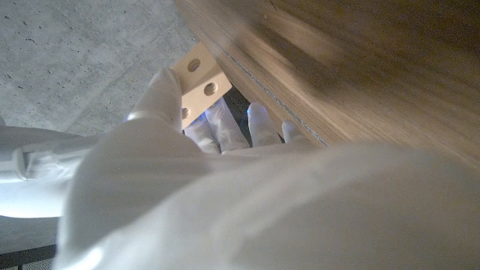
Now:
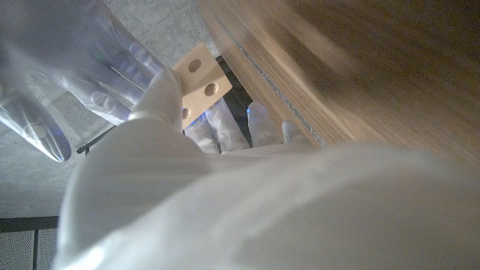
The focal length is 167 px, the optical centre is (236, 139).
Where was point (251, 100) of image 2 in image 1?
[249, 102]
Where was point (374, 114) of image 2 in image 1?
[346, 101]
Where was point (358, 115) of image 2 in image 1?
[335, 104]
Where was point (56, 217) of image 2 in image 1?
hidden
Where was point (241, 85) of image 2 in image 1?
[236, 88]
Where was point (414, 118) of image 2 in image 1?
[375, 101]
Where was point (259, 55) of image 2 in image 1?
[245, 59]
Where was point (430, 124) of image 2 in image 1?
[387, 104]
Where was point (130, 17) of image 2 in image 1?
[123, 43]
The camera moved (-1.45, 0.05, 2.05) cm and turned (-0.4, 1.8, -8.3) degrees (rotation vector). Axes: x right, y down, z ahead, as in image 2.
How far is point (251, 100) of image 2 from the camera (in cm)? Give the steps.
Match in image 1: (249, 102)
Lens distortion: small
Corrected for the turn = (249, 102) rotated by (0.4, -1.8, 8.3) degrees = (249, 103)
Parallax in y = 103 - 100 = 3 px, too small to triangulate
Depth by eye ≈ 65.2 cm
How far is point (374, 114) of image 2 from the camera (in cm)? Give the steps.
Match in image 1: (346, 101)
Lens distortion: small
Corrected for the turn = (346, 101) rotated by (0.4, -1.8, 8.3) degrees = (343, 116)
Parallax in x = 343 - 374 = -31 px
Pixels from centre = 343 - 236 = 107 px
Depth = (focal length * move right - pixels from centre * move ahead) / parallax = (167 * (-1.45) - 107 * 2.05) / (-31) = (-242.15 - 219.35) / (-31) = -461.5 / (-31) = 14.9 cm
